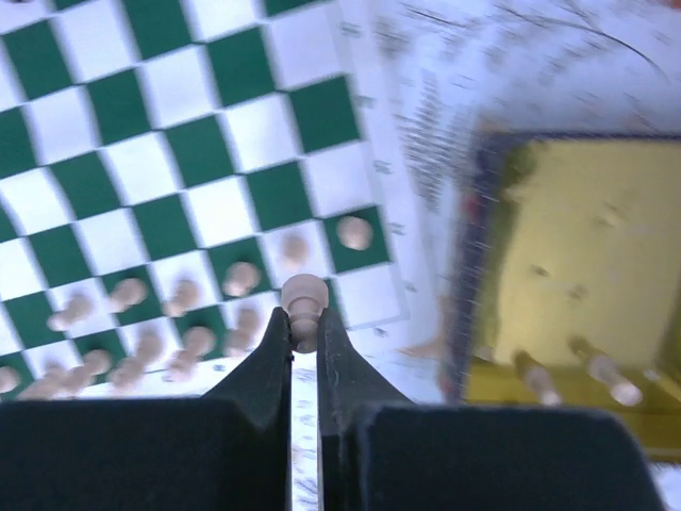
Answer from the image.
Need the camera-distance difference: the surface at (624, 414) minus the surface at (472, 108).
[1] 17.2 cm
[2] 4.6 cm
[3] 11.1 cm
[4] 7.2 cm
2
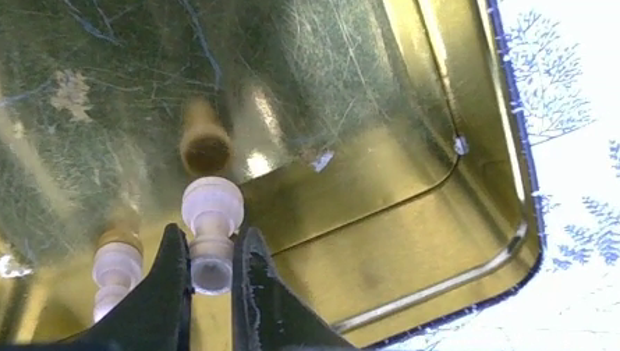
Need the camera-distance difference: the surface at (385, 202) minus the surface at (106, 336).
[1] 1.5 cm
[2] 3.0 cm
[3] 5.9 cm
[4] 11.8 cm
4
